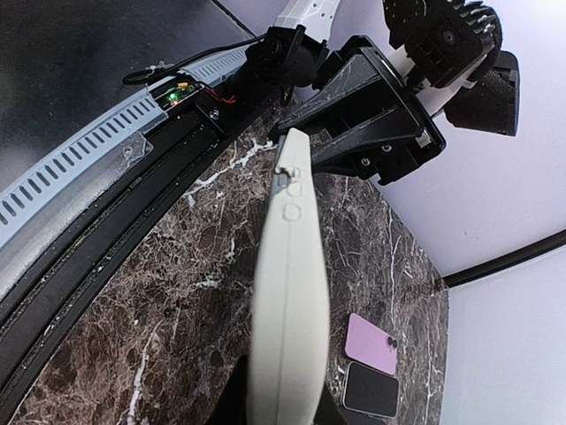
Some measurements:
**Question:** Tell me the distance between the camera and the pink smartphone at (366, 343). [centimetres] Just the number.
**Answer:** 42.1

